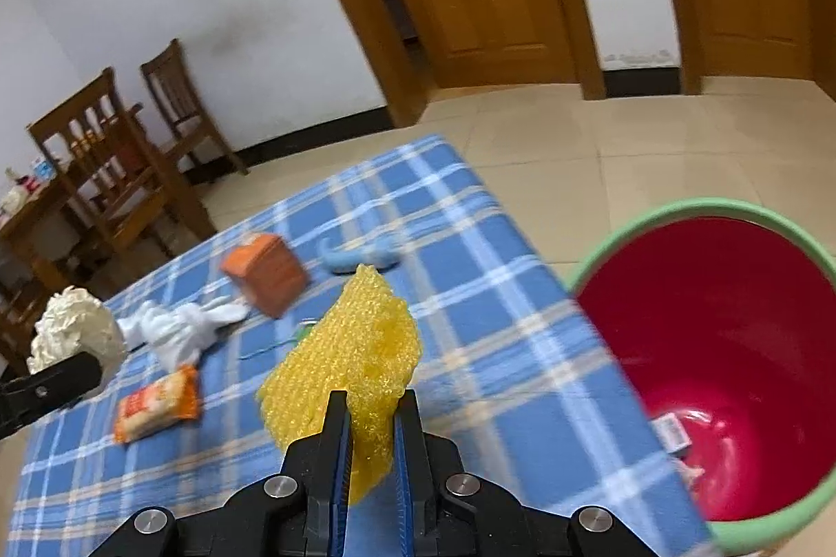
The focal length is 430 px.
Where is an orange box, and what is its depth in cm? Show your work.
Position in the image: (264, 268)
Edges: (244, 245), (293, 301)
Span in pixels = sqrt((293 - 244)^2 + (301 - 245)^2) = 74 px
Real span ≈ 5.7 cm
Distance from the camera = focal length * real span / span in pixels = 430 * 5.7 / 74 = 33.1 cm
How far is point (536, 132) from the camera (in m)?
1.452
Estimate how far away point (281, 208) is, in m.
0.463
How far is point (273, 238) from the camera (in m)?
0.306
